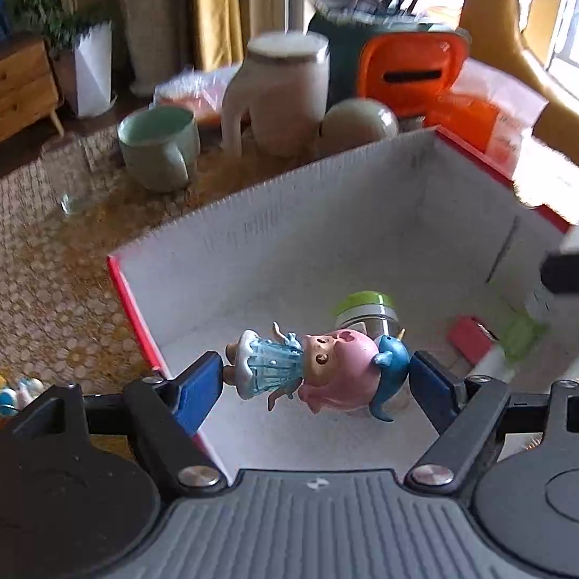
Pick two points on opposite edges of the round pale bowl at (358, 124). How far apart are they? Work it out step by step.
True size ≈ 7.9 cm
Edges: (319, 133), (391, 111)
Size in the image = √((391 − 319)² + (133 − 111)²) = 75 px
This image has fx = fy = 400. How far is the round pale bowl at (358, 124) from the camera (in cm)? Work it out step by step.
Distance = focal length × true size / size in the image = 400 × 7.9 / 75 = 42.1 cm
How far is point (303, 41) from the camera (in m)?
0.384
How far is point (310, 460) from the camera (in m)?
0.239
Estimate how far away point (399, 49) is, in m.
0.427
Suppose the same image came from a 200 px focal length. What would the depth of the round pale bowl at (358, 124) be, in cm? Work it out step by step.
Distance = focal length × true size / size in the image = 200 × 7.9 / 75 = 21.1 cm
